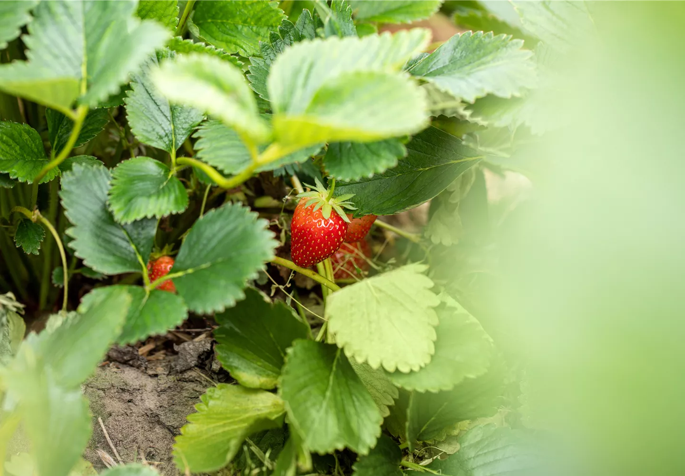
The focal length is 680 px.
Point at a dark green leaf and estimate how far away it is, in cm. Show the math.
Pixel: (412, 174)
Edges: (355, 204), (467, 147)
Apparent size = √((467 - 355)² + (204 - 147)²) = 126 px
True size ≈ 6.5 cm
Distance = focal length × true size / apparent size = 680 × 6.5 / 126 = 35.1 cm
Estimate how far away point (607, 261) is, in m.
0.270
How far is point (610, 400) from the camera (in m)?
0.252
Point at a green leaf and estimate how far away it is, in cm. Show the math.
Pixel: (347, 90)
Edges: (271, 104), (409, 79)
Apparent size = √((409 - 271)² + (104 - 79)²) = 140 px
True size ≈ 4.8 cm
Distance = focal length × true size / apparent size = 680 × 4.8 / 140 = 23.3 cm
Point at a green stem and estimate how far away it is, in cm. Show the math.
Pixel: (67, 146)
Edges: (37, 183), (87, 106)
Apparent size = √((87 - 37)² + (183 - 106)²) = 92 px
True size ≈ 3.5 cm
Distance = focal length × true size / apparent size = 680 × 3.5 / 92 = 25.9 cm
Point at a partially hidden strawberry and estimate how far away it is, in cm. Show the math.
Pixel: (318, 225)
Edges: (303, 267), (334, 181)
Apparent size = √((334 - 303)² + (267 - 181)²) = 91 px
True size ≈ 4.5 cm
Distance = focal length × true size / apparent size = 680 × 4.5 / 91 = 33.6 cm
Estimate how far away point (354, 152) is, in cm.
28.0
